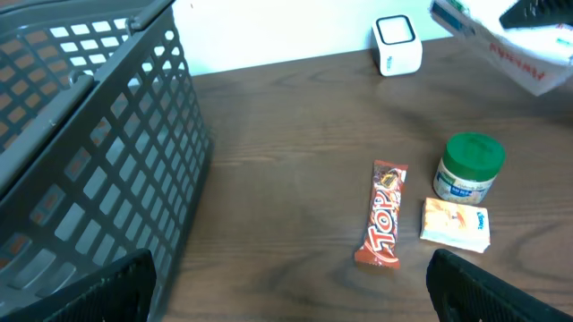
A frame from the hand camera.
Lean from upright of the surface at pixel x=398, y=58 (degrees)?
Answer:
3
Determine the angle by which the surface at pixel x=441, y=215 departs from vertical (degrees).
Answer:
89
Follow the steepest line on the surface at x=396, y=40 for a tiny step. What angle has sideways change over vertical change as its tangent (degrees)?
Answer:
76
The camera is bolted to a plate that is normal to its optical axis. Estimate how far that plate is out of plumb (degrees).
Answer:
47
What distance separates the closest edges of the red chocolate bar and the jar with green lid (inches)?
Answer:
1.5
